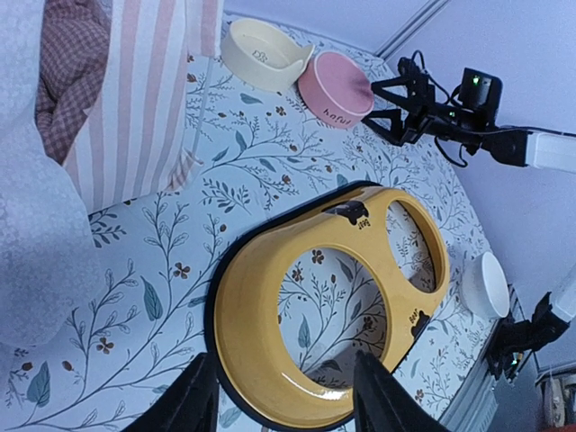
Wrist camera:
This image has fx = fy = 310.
How far away is the pink checked cushion seen at (x=67, y=63) from the hand's fingertips? Answer: That's about 10.3 inches.
